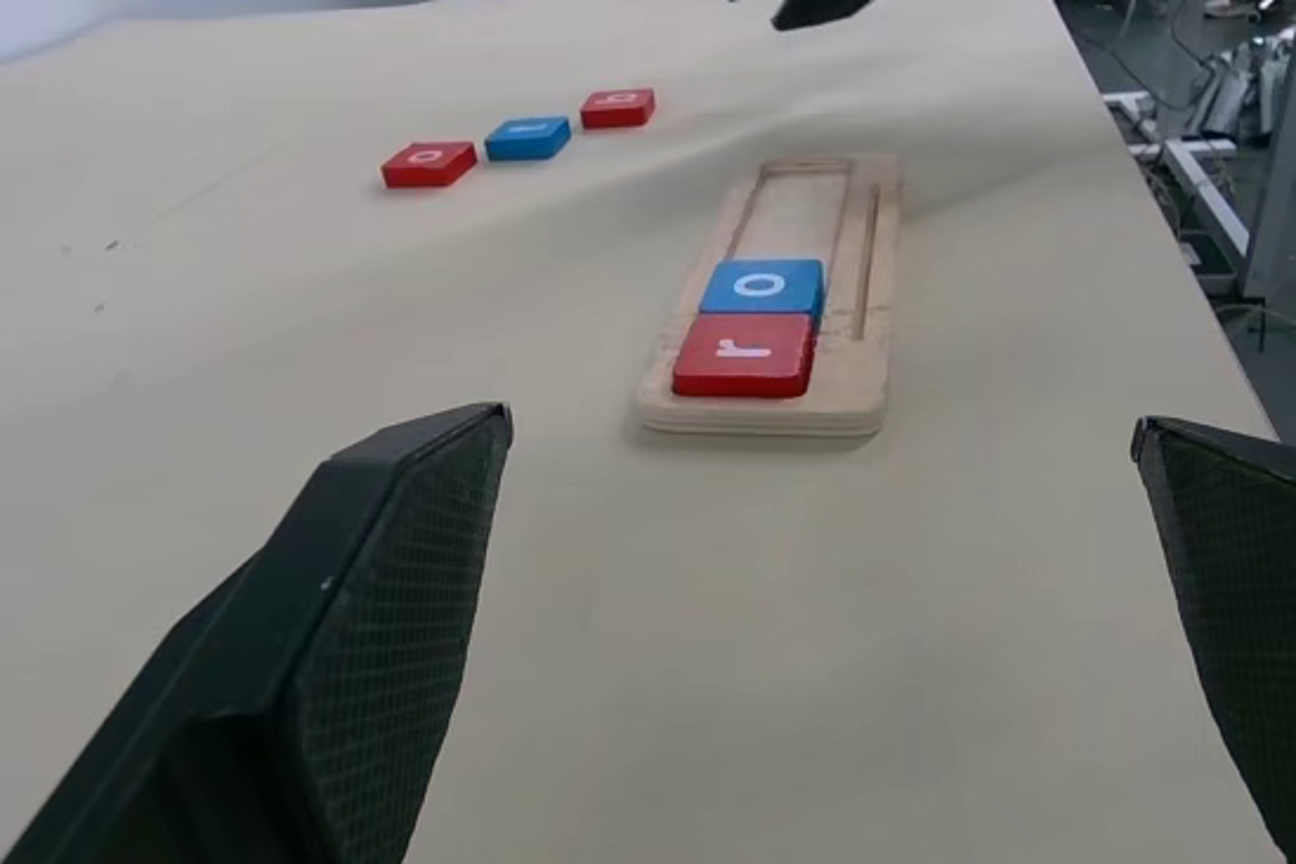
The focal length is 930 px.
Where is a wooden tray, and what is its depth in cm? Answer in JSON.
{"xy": [827, 211], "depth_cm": 31.6}
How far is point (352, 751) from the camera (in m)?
0.063
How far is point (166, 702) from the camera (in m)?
0.056
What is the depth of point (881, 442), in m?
0.213
